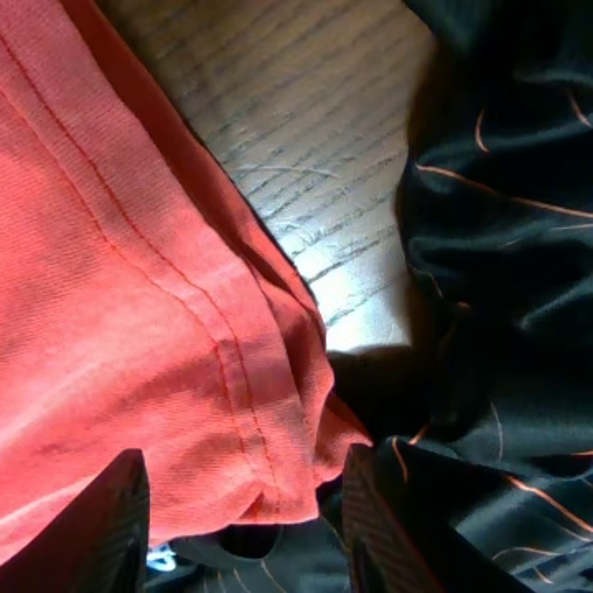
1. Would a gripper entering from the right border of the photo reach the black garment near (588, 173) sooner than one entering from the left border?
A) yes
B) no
A
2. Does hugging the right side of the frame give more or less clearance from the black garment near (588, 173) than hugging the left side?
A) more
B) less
B
